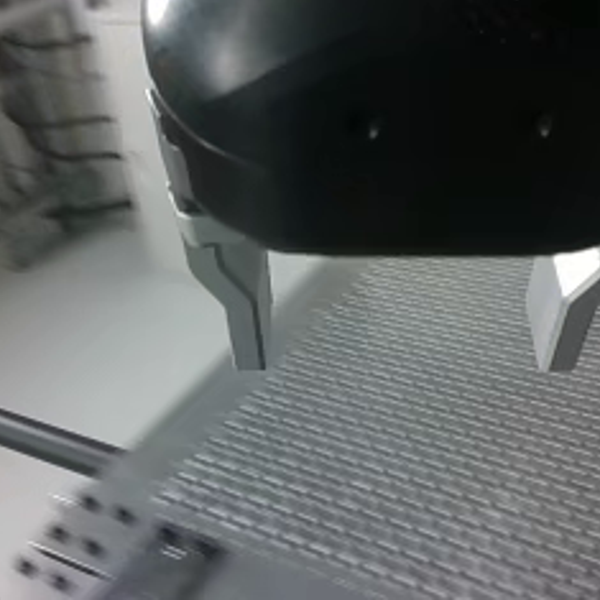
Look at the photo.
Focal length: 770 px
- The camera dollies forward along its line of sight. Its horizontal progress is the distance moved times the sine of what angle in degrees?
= 59
